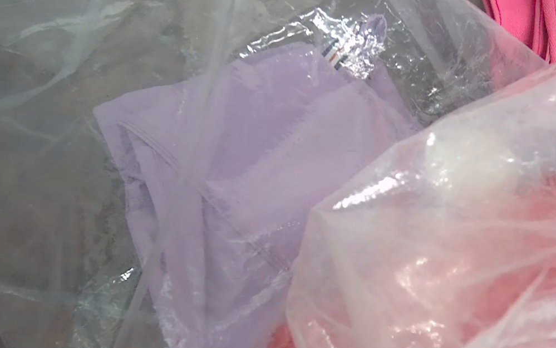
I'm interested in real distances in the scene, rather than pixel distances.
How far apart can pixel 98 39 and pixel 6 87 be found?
0.073 m

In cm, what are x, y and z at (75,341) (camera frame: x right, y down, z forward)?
(-12.7, 10.4, 27.6)

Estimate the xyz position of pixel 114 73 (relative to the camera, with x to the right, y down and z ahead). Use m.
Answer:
(-0.124, -0.073, 0.356)

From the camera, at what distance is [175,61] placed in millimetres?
364

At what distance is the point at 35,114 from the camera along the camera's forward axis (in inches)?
13.30

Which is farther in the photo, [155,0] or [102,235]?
[155,0]

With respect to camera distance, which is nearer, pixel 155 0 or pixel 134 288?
pixel 134 288

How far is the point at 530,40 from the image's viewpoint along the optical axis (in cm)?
31.6

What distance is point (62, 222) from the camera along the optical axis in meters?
0.306

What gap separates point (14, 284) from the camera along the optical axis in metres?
0.290

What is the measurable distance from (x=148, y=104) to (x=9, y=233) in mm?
125

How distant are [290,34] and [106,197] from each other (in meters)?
0.204

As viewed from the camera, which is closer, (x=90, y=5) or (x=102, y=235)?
(x=102, y=235)

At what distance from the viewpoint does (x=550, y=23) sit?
0.300 metres

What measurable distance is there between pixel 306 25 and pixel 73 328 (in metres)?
0.298

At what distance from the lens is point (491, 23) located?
0.338m

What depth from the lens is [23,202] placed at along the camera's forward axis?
1.021 ft

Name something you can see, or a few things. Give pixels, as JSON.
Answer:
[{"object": "lilac trousers", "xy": [244, 160]}]
